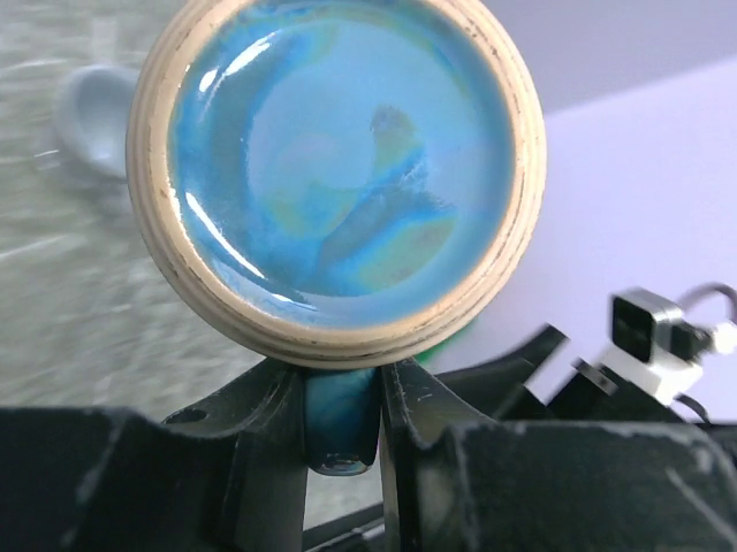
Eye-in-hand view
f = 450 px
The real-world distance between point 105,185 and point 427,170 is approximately 42.8 centimetres.
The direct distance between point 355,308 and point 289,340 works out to 1.4 centimetres.
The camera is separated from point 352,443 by 10.9 centimetres.
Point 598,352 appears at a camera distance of 75.4 centimetres.
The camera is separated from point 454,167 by 8.4 centimetres.
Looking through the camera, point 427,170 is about 8.4 centimetres away.
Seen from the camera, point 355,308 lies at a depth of 8.5 centimetres.
